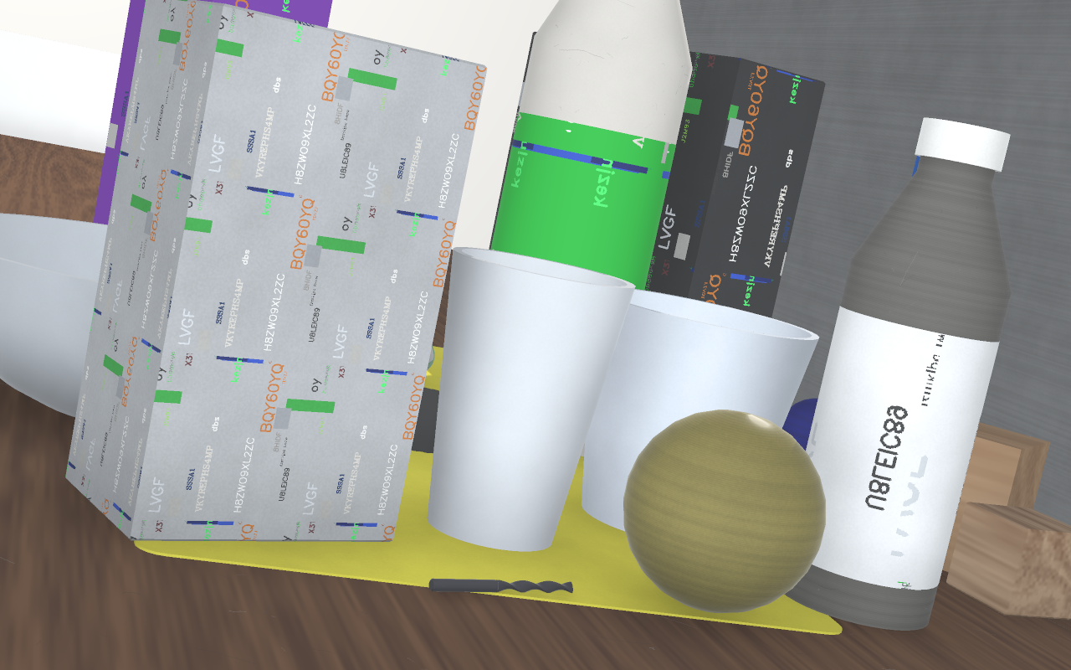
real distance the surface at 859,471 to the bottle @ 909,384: 3.4 cm.
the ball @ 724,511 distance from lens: 46.1 cm.
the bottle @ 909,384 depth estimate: 50.5 cm.
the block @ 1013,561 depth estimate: 57.0 cm.
